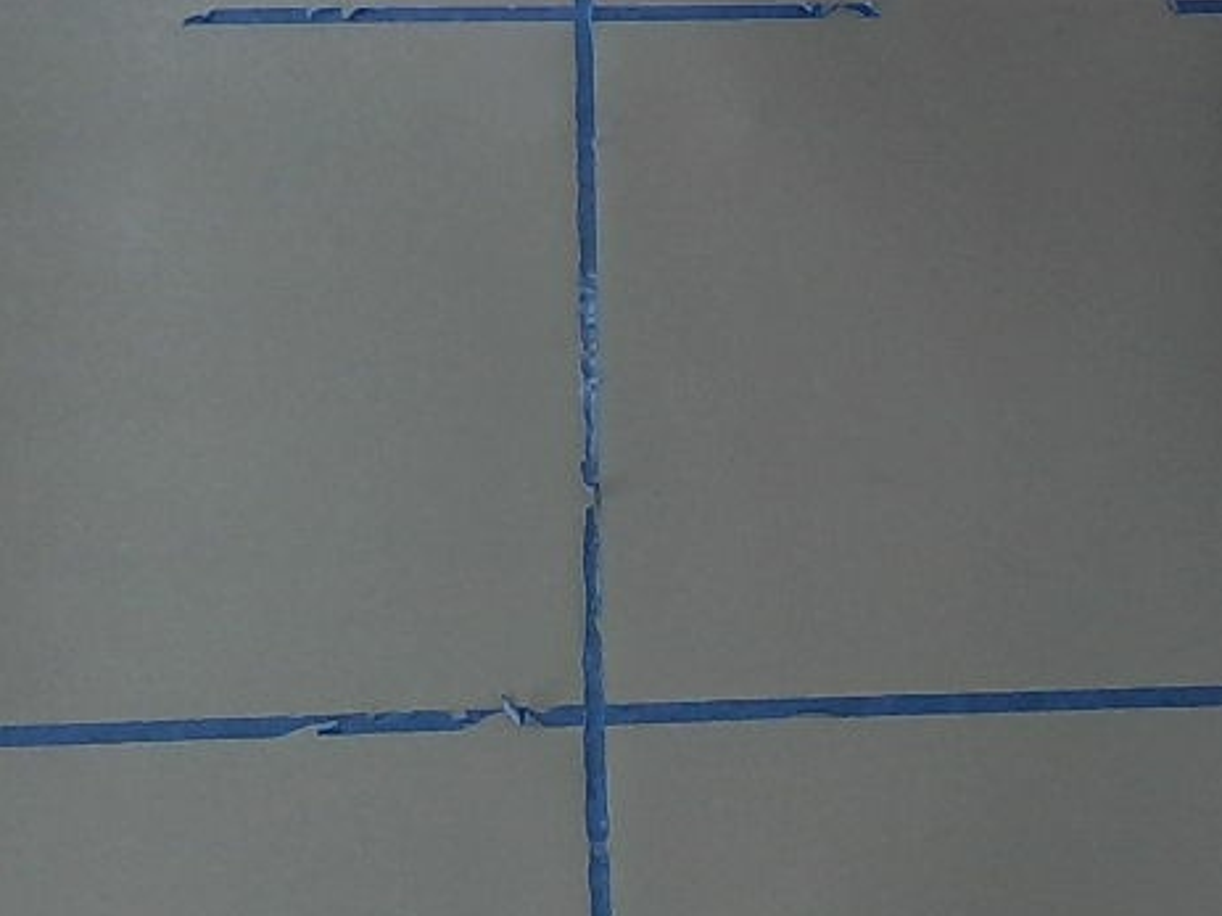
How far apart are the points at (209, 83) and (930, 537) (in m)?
0.450
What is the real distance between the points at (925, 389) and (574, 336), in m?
0.179
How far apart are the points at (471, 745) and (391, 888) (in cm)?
7.2
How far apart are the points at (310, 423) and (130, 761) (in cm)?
18.2
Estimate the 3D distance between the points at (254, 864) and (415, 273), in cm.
30.6
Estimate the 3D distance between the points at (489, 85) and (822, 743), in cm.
39.8
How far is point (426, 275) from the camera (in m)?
0.926
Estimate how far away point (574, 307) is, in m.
0.924
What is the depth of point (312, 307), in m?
0.917
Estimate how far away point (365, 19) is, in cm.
98.6
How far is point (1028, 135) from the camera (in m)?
0.975
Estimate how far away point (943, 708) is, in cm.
84.2
